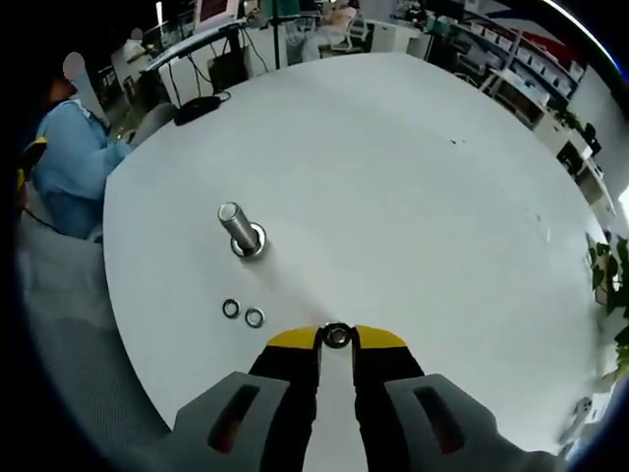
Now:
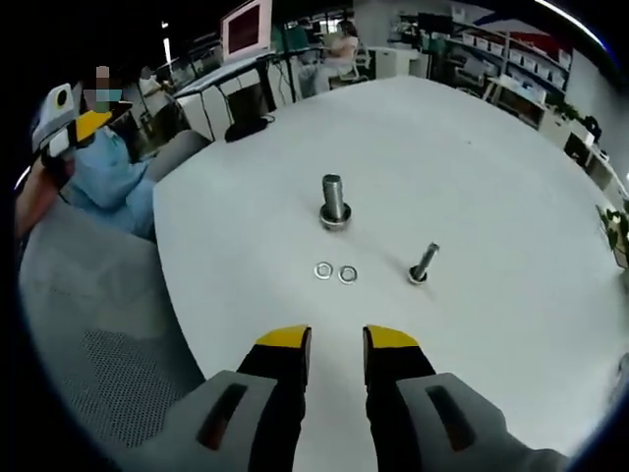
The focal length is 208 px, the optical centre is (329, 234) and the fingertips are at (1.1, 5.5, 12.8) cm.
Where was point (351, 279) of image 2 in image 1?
[258, 322]
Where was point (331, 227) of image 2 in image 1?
[244, 258]
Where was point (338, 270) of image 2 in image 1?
[244, 312]
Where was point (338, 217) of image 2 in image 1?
[250, 247]
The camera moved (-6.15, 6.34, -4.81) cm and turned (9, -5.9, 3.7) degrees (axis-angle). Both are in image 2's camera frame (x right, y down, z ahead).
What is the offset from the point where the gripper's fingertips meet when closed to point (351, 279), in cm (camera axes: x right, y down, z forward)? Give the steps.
Same point in image 1: (258, 322)
Lens distortion: too large to triangulate
Depth by eye ≈ 20.3 cm
Right of the camera = (x - centre x) * depth / focal length = (351 - 329) * 20.3 / 208 = 2.1 cm
Down from the camera = (y - centre y) * depth / focal length = (279 - 234) * 20.3 / 208 = 4.4 cm
Offset = (right, down, depth) - fingertips = (2.1, 4.4, 20.3) - (1.1, 5.5, 12.8) = (1.0, -1.1, 7.5) cm
If I closed now, would that point be between the fingertips? no
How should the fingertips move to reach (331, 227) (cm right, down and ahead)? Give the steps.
Same point in image 1: (244, 258)
Lens distortion: small
Without the rotation = (244, 258) rotated by (-9, 5.9, -3.7) degrees = (269, 295)
Disparity in y = 295 - 227 = 68 px
Pixels from centre = 295 - 234 = 61 px
Depth = (focal length * move down - pixels from centre * move ahead) / disparity = (208 * 6.34 - 61 * (-4.81)) / 68 = (1318.72 - (-293.41)) / 68 = 1612.13 / 68 = 23.7 cm
Right of the camera = (x - centre x) * depth / focal length = (331 - 329) * 23.7 / 208 = 0.2 cm
Down from the camera = (y - centre y) * depth / focal length = (227 - 234) * 23.7 / 208 = -0.8 cm
Offset = (right, down, depth) - fingertips = (0.2, -0.8, 23.7) - (1.1, 5.5, 12.8) = (-0.9, -6.3, 10.9) cm
If I closed now, would that point be between the fingertips? no
